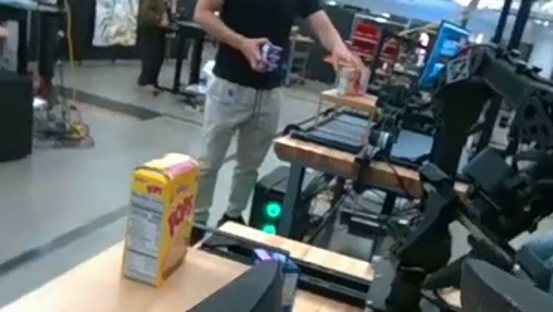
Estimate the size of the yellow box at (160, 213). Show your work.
Physical size ≈ 13.5 cm
Endpoints: (152, 284), (167, 155)
Size in pixels = √((167 - 152)² + (284 - 155)²) = 130 px
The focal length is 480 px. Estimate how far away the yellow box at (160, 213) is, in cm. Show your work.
Depth = focal length · physical size / size in pixels = 480 · 13.5 / 130 = 49.8 cm
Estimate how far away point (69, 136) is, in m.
3.903
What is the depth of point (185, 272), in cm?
54.8
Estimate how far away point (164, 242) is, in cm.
49.6
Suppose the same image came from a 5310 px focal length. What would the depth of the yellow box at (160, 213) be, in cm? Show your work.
Depth = focal length · physical size / size in pixels = 5310 · 13.5 / 130 = 551.4 cm
